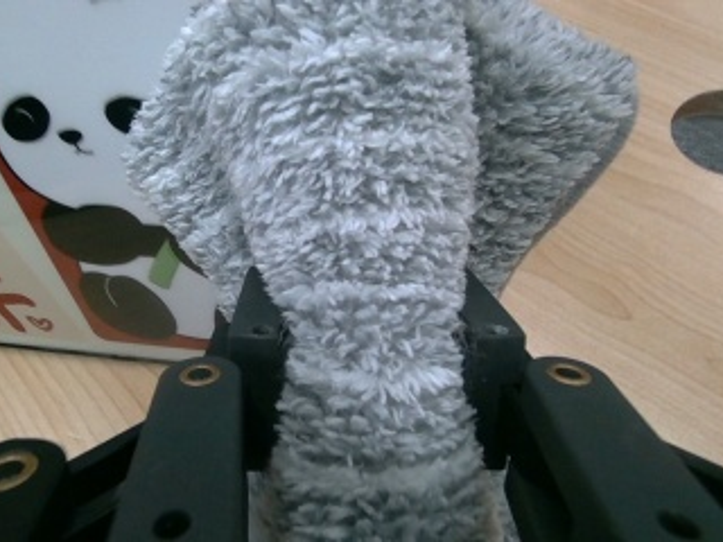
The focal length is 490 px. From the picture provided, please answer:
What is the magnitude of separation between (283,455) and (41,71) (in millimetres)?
116

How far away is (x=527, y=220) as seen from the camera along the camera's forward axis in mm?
105

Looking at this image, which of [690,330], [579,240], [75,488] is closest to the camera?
[75,488]

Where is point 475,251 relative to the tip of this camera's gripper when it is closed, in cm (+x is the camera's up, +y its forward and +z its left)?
(1.3, 0.2, -2.8)

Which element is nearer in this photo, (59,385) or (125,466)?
(125,466)

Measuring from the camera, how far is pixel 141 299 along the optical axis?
185mm

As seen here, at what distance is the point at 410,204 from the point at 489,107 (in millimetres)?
28

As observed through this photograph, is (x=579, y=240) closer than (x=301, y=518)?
No

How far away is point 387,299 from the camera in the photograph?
80 millimetres

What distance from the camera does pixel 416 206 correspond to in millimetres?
80

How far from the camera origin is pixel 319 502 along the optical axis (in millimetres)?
76

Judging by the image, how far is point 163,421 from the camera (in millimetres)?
61

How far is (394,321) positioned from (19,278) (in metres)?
0.178

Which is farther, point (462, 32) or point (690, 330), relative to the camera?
point (690, 330)

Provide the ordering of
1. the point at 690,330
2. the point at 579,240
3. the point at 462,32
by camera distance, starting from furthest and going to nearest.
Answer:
1. the point at 579,240
2. the point at 690,330
3. the point at 462,32

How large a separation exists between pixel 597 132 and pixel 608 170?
161 mm

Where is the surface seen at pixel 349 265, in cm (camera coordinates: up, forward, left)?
(0.1, 8.0, 0.2)

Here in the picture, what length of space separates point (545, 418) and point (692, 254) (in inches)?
7.34

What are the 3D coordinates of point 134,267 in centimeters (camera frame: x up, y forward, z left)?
(0.1, 17.2, 8.3)

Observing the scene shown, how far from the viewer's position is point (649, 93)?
251 millimetres

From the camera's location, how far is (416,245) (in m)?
0.081

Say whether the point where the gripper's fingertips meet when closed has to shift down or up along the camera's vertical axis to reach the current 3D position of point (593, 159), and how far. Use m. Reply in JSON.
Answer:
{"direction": "up", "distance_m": 0.029}

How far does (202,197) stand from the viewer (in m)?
0.096

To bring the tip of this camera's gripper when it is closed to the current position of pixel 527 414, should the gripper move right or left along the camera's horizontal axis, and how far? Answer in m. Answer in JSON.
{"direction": "right", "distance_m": 0.026}

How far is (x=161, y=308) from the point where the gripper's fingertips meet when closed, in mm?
107

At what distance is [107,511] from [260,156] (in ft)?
0.187

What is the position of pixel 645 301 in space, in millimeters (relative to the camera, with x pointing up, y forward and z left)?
(-12, 208, -114)
